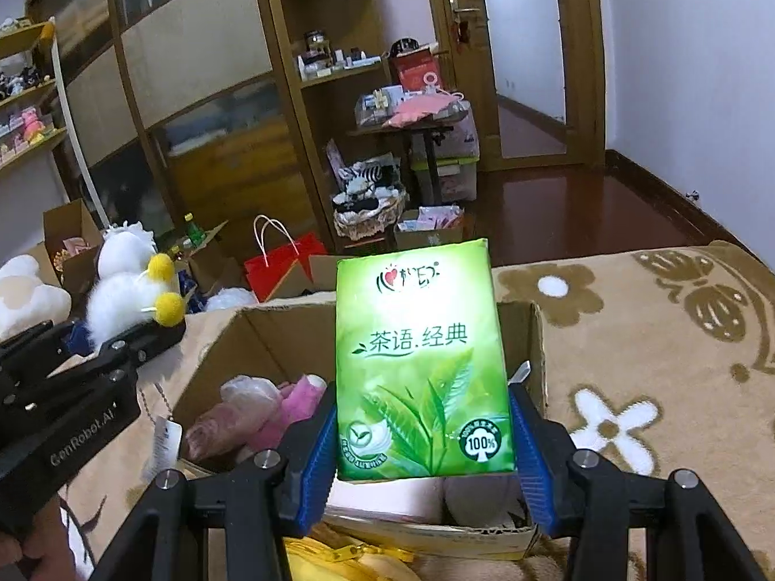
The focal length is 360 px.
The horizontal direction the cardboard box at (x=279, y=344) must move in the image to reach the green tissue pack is right.
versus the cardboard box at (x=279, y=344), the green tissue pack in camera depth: closer
